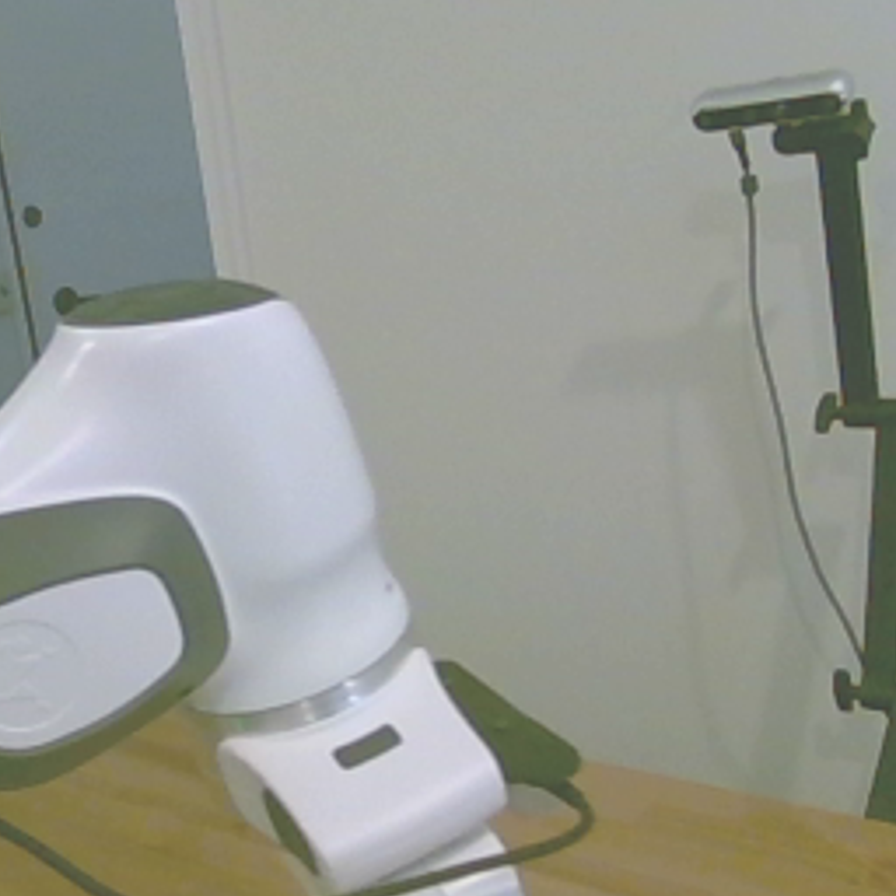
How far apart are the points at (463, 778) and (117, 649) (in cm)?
11.4
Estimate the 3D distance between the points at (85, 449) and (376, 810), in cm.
14.0
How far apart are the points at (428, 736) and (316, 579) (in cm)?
6.2
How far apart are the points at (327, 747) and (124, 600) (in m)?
0.090
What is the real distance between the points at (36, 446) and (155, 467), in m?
0.036
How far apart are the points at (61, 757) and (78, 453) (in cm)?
8.9
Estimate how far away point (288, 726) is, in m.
0.445
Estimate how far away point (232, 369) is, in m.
0.411
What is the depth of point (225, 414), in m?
0.412
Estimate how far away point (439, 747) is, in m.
0.435
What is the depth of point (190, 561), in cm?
40.7
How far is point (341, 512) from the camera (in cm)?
43.6
